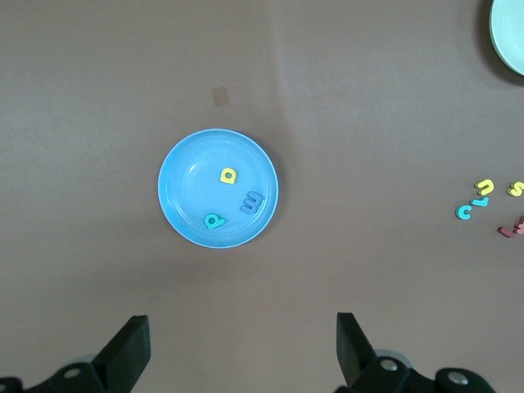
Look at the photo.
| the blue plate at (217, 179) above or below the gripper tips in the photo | Above |
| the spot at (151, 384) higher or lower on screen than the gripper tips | Lower |
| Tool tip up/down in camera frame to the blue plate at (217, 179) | Up |
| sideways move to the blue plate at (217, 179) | 2.8 inches left |
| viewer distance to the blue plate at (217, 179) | 21.2 inches |
